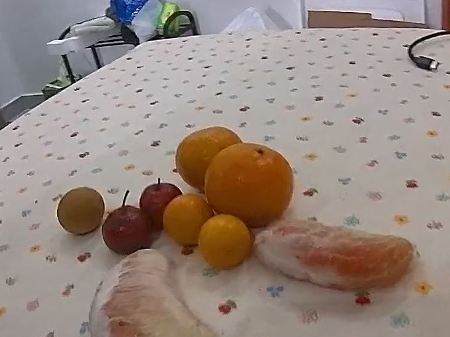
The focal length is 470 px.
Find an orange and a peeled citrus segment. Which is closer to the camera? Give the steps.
Orange: at (251, 184), depth: about 21.9 cm
Peeled citrus segment: at (303, 249), depth: about 18.8 cm
Compare the depths: 18.8 < 21.9
Closer: peeled citrus segment
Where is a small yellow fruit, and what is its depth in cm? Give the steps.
Location: (226, 238)
Edge pixels: (203, 256), (247, 225)
Size in pixels = sqrt((247 - 203)^2 + (256 - 225)^2) = 54 px
Real size: about 2.4 cm
Distance = focal length * real size / size in pixels = 470 * 2.4 / 54 = 20.9 cm
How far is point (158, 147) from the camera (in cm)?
33.1
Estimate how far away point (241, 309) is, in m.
0.196
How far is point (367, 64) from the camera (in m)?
0.375
